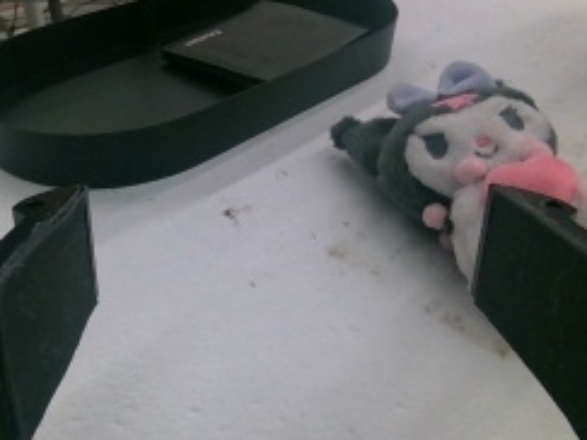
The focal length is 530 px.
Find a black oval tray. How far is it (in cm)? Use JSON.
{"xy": [90, 117], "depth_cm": 30.4}
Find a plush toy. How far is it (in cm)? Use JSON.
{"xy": [467, 141], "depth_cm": 19.4}
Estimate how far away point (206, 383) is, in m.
0.170
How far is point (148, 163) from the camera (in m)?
0.250
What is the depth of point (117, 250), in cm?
21.9
